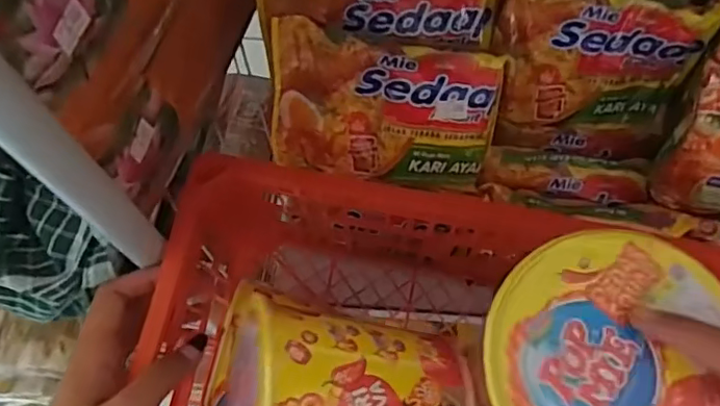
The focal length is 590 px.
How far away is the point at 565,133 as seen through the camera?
17.00 inches

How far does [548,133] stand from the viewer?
1.415 feet

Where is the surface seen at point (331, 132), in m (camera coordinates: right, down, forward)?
(-0.018, -0.045, 0.384)

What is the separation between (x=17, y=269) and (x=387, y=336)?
0.22 m

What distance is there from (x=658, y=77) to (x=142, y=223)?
0.34 m

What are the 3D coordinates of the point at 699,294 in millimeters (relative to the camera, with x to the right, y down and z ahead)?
(138, 37, 234)

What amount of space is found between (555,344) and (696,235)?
0.779 ft

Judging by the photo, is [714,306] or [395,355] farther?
[395,355]

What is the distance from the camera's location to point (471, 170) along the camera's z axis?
397mm

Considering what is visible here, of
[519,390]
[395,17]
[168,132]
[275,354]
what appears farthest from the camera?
[395,17]

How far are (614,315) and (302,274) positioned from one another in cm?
26.6

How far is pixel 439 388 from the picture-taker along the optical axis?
0.29 m

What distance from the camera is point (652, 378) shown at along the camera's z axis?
0.23 meters

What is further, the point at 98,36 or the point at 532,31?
the point at 532,31

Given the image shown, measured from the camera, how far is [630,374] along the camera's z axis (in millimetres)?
227

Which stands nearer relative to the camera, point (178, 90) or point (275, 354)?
point (275, 354)

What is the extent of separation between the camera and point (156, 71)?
0.32 metres

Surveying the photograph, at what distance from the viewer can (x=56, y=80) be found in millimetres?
240

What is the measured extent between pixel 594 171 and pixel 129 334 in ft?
1.04

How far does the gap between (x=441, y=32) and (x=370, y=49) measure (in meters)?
0.06

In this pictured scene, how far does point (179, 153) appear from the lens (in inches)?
14.46

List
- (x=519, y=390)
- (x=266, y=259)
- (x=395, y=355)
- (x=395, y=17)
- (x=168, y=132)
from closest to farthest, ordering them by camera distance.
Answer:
1. (x=519, y=390)
2. (x=395, y=355)
3. (x=168, y=132)
4. (x=395, y=17)
5. (x=266, y=259)

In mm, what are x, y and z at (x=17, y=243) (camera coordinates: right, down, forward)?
(-203, 24, 360)
